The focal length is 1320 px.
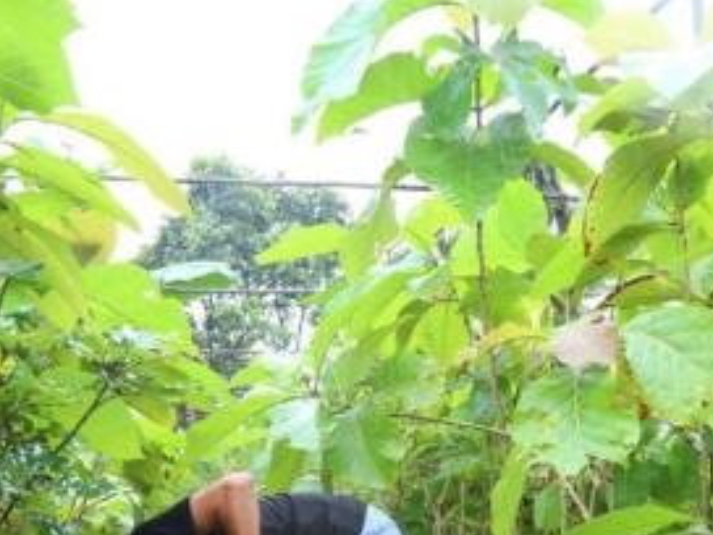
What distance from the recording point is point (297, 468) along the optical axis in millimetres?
2557

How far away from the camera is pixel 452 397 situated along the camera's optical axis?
9.59ft

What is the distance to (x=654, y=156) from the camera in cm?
163

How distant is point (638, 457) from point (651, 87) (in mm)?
875

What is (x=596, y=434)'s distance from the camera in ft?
5.28

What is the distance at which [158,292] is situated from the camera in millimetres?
1965

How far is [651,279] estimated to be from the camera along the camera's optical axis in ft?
5.61

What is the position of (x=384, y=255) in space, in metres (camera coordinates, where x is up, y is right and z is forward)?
(0.02, 0.05, 2.36)

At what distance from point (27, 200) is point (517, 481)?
0.77 m

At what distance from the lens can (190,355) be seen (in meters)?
2.40

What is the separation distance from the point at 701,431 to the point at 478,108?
1.73 ft

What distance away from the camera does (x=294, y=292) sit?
1136 cm

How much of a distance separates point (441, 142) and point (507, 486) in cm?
56

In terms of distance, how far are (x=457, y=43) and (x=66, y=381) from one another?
87cm

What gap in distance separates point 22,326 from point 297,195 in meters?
14.4

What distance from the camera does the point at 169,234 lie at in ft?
52.9

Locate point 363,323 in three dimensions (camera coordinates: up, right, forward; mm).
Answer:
(-93, 12, 2153)

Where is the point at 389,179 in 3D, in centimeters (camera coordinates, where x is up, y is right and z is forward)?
(11, 5, 178)
